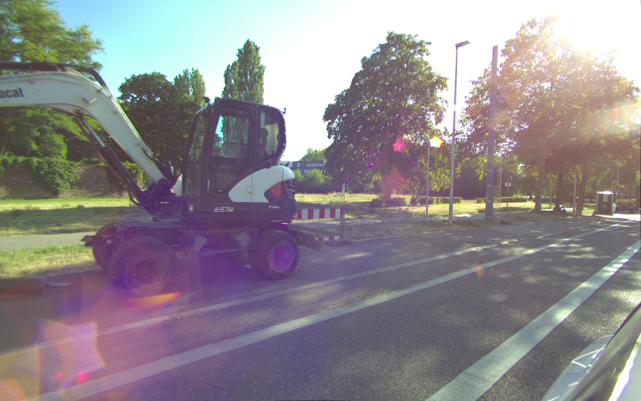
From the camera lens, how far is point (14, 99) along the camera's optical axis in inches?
167

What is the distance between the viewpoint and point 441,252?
867 centimetres

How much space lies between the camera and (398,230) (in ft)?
41.0

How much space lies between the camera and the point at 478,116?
26026 millimetres

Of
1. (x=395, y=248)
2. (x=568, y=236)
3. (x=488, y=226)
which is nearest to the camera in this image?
(x=395, y=248)

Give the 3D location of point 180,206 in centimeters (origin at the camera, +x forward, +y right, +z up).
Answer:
(545, -222, -15)

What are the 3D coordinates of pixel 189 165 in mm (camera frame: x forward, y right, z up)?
(5569, -2125, 501)

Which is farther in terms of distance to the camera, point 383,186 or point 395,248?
point 383,186

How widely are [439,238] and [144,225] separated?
9.23 m

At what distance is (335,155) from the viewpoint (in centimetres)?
3430

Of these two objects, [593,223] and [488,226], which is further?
[593,223]

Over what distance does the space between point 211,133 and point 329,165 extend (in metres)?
29.5

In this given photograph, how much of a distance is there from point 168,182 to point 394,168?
24.5m

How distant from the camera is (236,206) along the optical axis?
17.3 ft

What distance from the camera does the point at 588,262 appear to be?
7.92 metres

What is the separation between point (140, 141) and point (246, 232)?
2.16 m

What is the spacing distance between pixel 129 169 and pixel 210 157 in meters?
1.35

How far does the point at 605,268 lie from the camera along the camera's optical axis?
23.2 feet

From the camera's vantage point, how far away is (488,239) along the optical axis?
37.1 feet

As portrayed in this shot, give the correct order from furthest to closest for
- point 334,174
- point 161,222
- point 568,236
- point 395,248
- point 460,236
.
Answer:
point 334,174, point 568,236, point 460,236, point 395,248, point 161,222

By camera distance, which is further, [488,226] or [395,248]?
[488,226]

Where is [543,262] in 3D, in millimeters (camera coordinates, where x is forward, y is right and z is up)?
(7878, 5394, -1496)

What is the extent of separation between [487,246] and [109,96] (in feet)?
33.0
